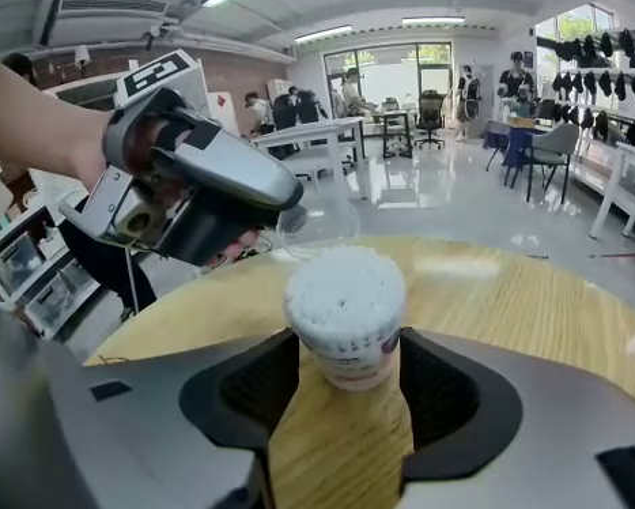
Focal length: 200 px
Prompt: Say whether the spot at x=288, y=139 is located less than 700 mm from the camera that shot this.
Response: No

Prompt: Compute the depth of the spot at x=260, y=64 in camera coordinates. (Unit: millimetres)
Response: 3605 mm

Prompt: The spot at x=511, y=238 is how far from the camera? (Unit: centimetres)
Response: 106.1 cm

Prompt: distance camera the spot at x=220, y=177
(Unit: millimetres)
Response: 104 mm

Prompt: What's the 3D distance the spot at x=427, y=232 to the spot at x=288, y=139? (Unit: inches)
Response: 45.7 in

